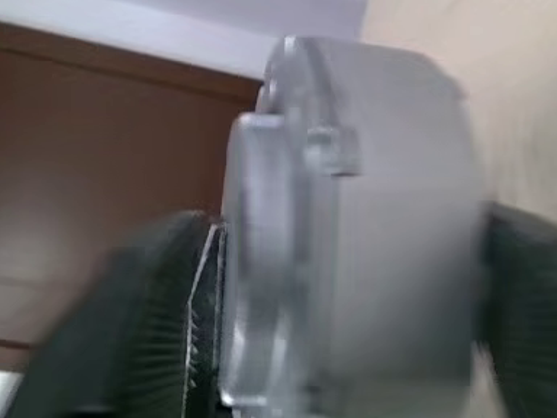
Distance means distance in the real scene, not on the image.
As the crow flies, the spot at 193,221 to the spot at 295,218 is 2 cm.
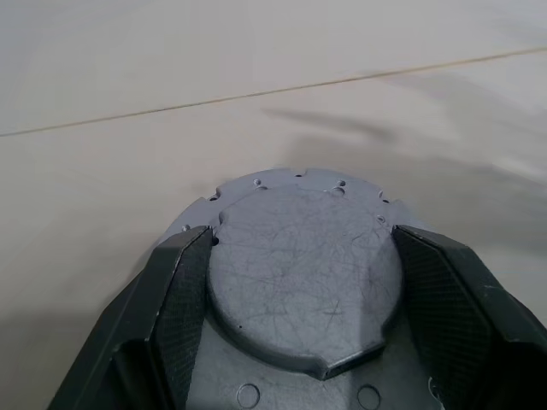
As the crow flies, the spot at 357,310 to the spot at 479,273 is 3 cm.
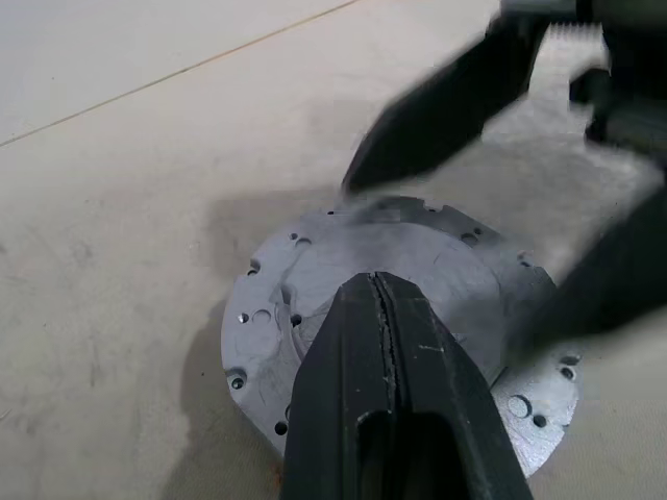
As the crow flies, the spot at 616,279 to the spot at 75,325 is 16 cm.
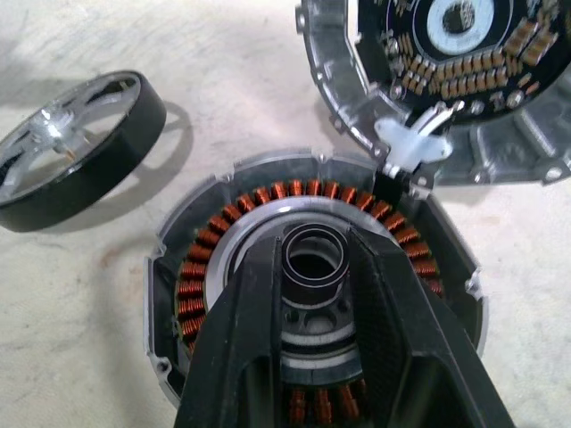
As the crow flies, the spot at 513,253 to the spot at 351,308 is 8 cm.
